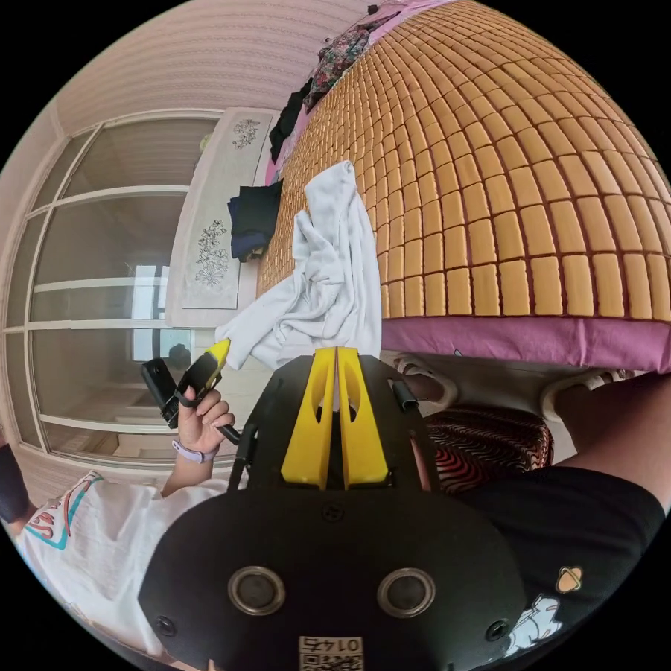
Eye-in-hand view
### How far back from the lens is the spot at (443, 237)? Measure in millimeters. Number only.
145

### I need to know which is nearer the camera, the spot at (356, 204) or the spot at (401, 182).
spot at (401, 182)

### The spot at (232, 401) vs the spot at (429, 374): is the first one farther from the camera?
Yes.

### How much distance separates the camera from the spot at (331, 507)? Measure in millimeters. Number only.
43

